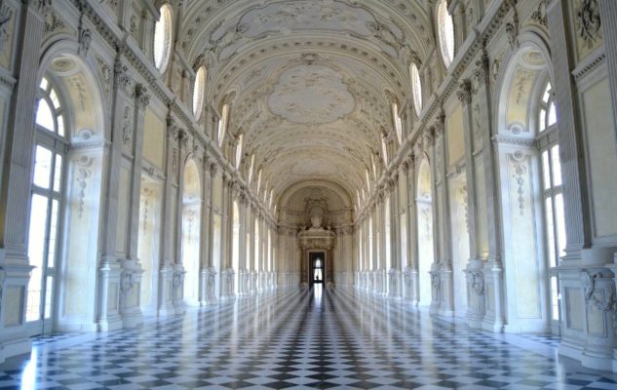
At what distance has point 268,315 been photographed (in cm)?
1541

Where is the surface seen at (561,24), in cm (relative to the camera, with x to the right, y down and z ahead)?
(393, -264, 779)

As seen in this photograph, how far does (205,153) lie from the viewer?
21.1 metres

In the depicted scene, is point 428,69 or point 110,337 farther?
point 428,69

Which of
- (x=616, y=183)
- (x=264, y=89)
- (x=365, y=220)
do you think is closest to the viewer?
(x=616, y=183)

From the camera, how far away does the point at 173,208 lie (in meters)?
16.7

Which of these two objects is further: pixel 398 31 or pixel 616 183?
pixel 398 31

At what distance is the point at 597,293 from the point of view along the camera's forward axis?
6.68 metres

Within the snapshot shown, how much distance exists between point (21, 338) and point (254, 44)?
16582mm

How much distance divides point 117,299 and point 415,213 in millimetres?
12300

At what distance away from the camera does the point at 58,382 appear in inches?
223

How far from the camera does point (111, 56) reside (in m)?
11.7

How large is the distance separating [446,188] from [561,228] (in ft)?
17.2

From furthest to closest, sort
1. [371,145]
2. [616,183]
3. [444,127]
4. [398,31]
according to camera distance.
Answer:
[371,145] > [398,31] > [444,127] > [616,183]

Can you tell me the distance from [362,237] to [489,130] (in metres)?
32.0

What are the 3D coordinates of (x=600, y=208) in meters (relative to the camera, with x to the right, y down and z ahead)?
(4.05, 0.18, 6.95)

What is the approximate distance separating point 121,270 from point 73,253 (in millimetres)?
1177

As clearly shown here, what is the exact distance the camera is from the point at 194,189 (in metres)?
20.1

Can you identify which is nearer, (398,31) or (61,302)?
(61,302)

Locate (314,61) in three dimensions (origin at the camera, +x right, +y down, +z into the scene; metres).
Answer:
(0.28, -6.47, 24.41)

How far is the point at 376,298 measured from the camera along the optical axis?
2494 centimetres

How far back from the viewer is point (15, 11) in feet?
26.1

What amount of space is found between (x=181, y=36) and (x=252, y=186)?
19.6 meters
